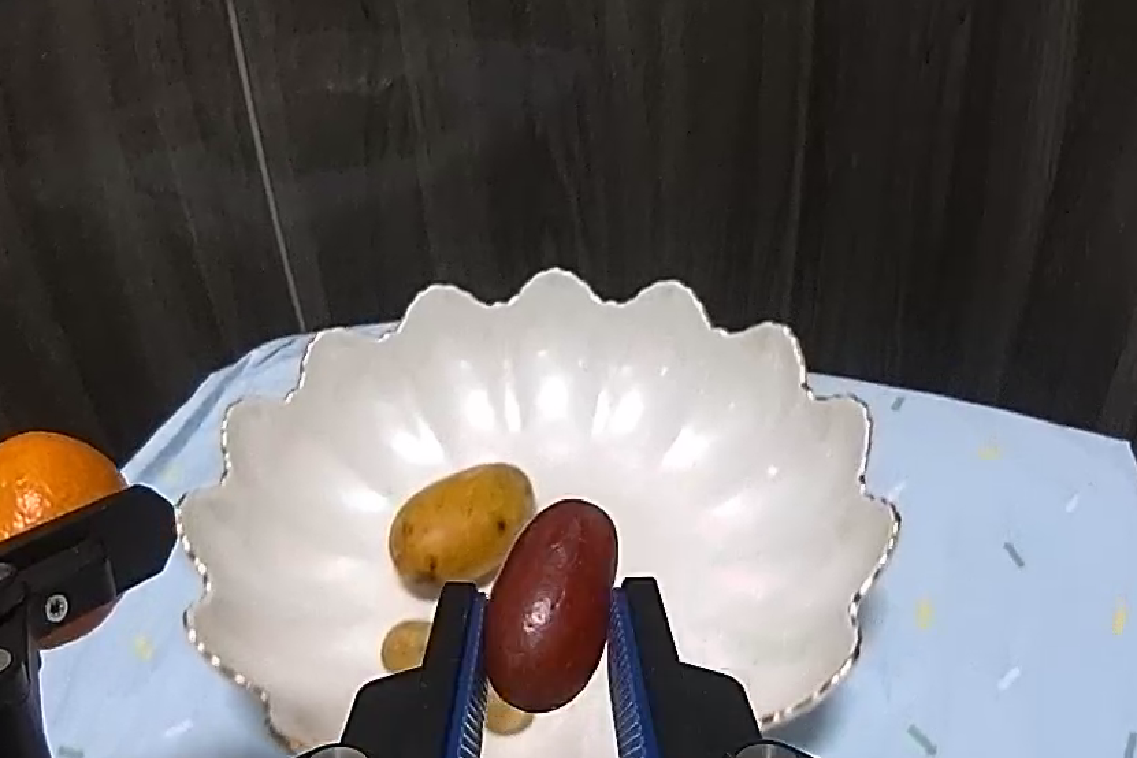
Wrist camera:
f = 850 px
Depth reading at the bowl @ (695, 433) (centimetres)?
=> 40 centimeters
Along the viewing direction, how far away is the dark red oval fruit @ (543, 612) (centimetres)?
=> 11 centimeters
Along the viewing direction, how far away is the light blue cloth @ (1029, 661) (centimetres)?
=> 30 centimeters
